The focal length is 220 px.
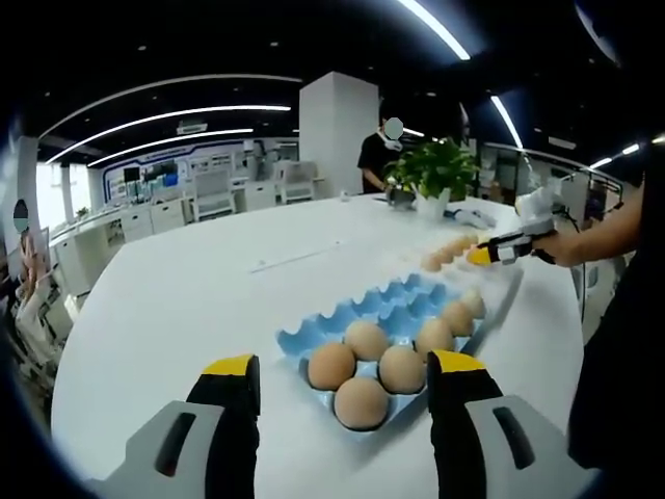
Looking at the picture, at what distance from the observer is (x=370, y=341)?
18.8 cm

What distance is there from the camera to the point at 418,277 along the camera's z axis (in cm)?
33.9

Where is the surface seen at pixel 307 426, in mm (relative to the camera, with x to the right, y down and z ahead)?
(-28, 150, 146)

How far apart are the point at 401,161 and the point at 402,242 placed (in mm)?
455

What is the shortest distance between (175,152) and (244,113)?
99.47 inches

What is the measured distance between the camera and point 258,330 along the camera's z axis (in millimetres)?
264

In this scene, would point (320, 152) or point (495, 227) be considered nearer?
point (495, 227)

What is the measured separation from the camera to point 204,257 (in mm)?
484

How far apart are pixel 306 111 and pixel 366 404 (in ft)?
13.725

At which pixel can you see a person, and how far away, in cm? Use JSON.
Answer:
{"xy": [376, 156], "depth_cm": 151.0}

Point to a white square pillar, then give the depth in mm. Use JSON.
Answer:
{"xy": [338, 130], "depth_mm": 2975}

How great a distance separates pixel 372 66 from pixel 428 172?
340.5 cm

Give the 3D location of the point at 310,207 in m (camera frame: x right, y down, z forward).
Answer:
(-0.141, -0.216, 1.028)

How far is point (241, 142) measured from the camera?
5894 millimetres

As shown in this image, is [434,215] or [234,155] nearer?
[434,215]

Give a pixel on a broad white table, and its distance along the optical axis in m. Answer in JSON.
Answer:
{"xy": [208, 291], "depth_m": 0.343}

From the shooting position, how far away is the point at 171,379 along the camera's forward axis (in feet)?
0.537

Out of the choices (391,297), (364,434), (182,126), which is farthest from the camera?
(182,126)

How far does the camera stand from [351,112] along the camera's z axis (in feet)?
9.862

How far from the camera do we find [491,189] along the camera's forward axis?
5.305 meters
